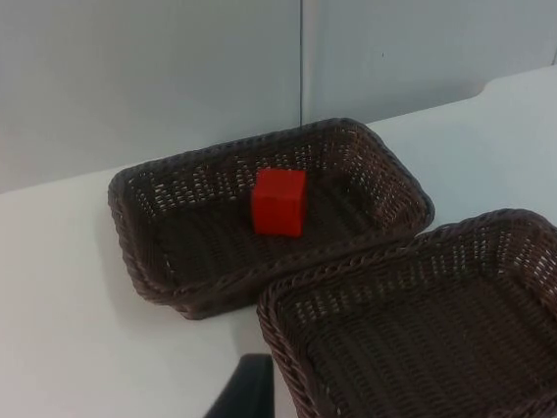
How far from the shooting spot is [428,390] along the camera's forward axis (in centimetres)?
49.2

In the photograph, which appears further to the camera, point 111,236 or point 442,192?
point 442,192

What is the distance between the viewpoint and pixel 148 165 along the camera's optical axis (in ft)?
2.03

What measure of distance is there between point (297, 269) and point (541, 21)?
0.55 meters

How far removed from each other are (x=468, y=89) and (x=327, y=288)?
46.4cm

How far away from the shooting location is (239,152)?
25.28 inches

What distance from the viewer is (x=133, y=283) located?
0.50 meters

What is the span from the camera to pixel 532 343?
1.719ft

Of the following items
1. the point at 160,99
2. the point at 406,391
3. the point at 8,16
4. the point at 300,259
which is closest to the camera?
the point at 406,391

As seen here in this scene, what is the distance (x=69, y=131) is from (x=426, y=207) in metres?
0.39

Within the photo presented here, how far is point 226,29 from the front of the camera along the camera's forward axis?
0.66m

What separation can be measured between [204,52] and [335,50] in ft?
0.54

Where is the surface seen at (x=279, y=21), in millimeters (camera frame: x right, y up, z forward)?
(2, 207, 674)

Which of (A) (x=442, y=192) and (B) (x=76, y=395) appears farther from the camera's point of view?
(A) (x=442, y=192)

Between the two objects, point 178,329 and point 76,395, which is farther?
point 178,329

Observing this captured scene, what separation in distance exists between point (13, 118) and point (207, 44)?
0.21 metres

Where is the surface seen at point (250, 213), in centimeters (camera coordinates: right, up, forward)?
(-3.0, -0.5, 64.3)

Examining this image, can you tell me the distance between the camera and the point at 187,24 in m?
0.64

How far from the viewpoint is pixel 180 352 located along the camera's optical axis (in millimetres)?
536

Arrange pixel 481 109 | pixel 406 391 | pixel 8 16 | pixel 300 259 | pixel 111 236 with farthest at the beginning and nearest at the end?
pixel 481 109 → pixel 111 236 → pixel 8 16 → pixel 300 259 → pixel 406 391

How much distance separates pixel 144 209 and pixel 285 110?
23.7cm

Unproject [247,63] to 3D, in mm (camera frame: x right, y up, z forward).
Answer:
(-35, 166, 693)

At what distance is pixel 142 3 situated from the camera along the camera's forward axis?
60.5 centimetres
